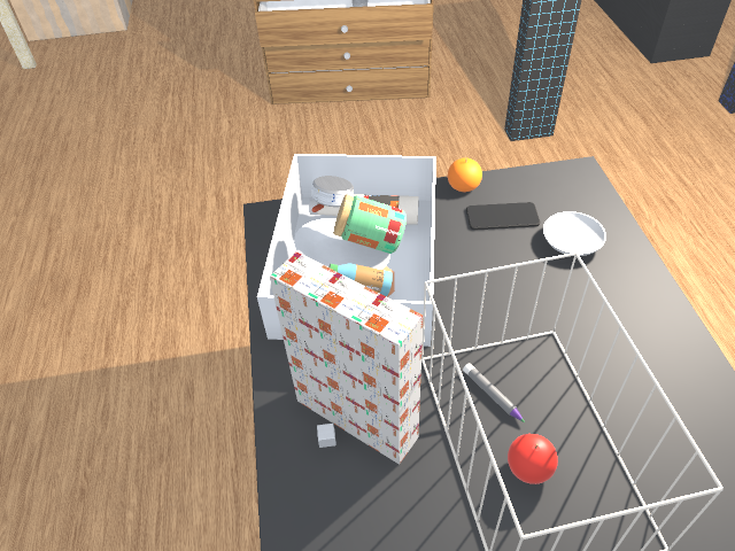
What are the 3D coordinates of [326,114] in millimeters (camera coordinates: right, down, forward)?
(-182, -721, 2871)

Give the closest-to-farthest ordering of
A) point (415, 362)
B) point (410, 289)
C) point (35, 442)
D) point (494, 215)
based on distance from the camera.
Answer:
point (415, 362), point (410, 289), point (494, 215), point (35, 442)

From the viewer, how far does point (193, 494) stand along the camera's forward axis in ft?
5.596

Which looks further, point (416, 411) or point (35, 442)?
point (35, 442)

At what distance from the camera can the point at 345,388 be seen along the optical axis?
3.107 feet

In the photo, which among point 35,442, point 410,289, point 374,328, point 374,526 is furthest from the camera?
point 35,442

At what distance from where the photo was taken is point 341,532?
37.17 inches

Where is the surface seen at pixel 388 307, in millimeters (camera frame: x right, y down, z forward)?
(27, 40, 816)

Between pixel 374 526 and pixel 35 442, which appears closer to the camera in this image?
pixel 374 526

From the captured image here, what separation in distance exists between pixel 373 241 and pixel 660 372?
0.548 meters

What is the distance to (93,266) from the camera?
2287 millimetres

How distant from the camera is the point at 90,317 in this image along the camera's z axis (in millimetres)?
2130

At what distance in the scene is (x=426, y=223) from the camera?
4.510 ft

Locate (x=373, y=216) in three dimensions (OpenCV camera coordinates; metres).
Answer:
(0.011, -0.106, 1.154)

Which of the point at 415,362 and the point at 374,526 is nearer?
the point at 415,362

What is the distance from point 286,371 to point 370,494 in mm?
271

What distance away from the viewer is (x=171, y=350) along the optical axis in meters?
2.025

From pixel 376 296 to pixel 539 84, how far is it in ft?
6.398

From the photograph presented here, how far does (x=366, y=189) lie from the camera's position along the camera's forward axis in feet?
4.643

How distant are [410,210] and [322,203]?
0.184m

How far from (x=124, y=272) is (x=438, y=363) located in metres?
1.502

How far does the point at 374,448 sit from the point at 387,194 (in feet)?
1.978

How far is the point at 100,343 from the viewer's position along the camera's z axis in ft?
6.740
